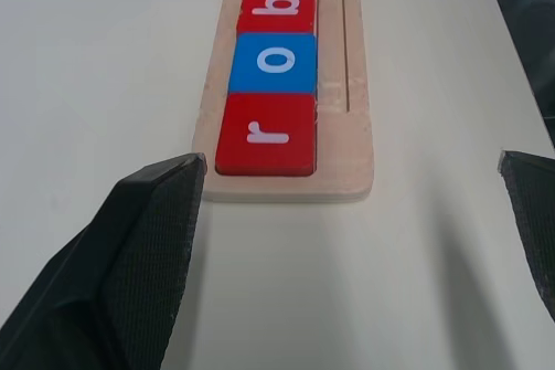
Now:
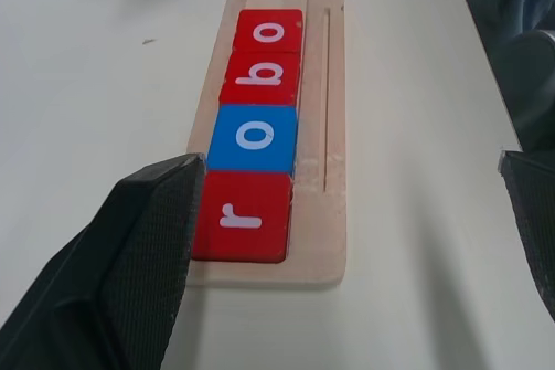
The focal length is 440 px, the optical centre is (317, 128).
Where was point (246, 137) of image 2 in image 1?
[267, 62]
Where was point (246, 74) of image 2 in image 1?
[262, 5]
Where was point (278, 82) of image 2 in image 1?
[295, 12]
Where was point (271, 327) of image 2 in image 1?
[302, 238]
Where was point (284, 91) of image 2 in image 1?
[302, 20]
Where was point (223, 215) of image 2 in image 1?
[250, 132]
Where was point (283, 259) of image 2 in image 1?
[311, 172]
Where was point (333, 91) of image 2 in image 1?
[350, 21]
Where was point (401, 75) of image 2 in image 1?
[415, 8]
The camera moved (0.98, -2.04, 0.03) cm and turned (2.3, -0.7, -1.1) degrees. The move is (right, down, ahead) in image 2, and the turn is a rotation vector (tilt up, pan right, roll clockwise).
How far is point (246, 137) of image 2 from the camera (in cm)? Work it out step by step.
Same point in image 1: (267, 62)
Lens distortion: small
With the camera's turn undone = (267, 62) rotated by (-2.3, 0.7, 1.1) degrees = (274, 79)
Parallax in y = 79 − 137 = -58 px
Pixels from centre = 79 − 128 = -49 px
Depth = (focal length × move down − pixels from centre × move ahead) / parallax = (440 × (-2.04) − (-49) × 0.03) / (-58) = (-897.6 − (-1.47)) / (-58) = -896.13 / (-58) = 15.5 cm
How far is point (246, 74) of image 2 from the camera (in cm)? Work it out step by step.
Same point in image 1: (262, 5)
Lens distortion: small
With the camera's turn undone = (262, 5) rotated by (-2.3, 0.7, 1.1) degrees = (270, 23)
Parallax in y = 23 − 74 = -51 px
Pixels from centre = 23 − 128 = -105 px
Depth = (focal length × move down − pixels from centre × move ahead) / parallax = (440 × (-2.04) − (-105) × 0.03) / (-51) = (-897.6 − (-3.15)) / (-51) = -894.45 / (-51) = 17.5 cm
